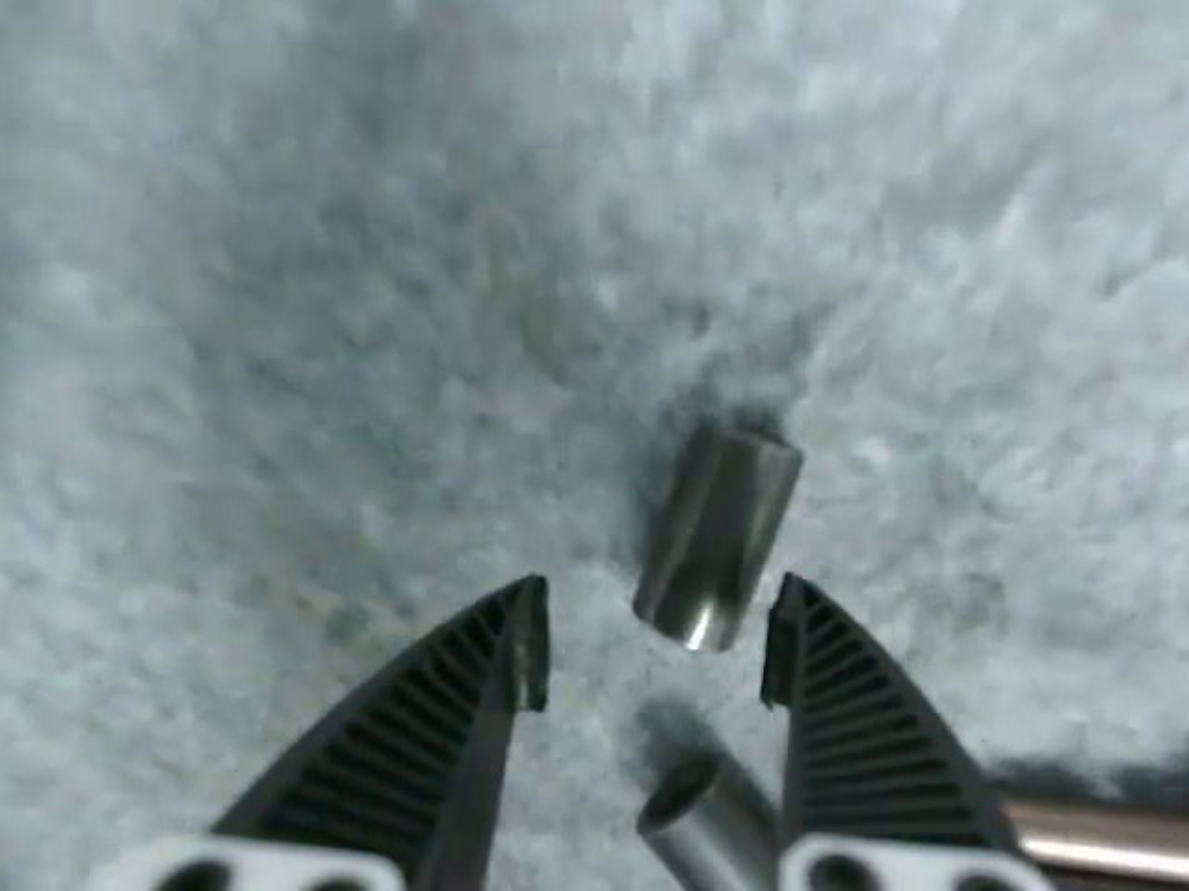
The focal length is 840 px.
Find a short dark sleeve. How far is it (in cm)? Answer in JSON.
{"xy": [718, 533], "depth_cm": 13.6}
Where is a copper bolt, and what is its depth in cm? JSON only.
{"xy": [1100, 836], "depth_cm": 13.0}
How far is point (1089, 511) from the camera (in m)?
0.14
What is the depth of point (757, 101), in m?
0.14
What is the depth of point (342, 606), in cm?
15.8
